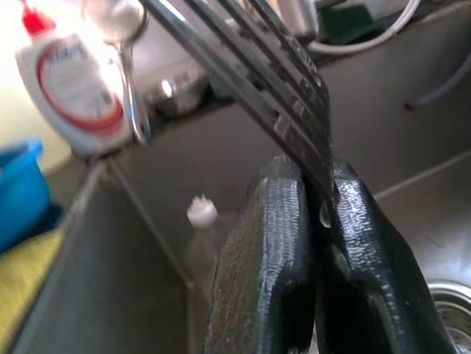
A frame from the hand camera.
the small steel bowl @ (179, 93) breadth	74 mm
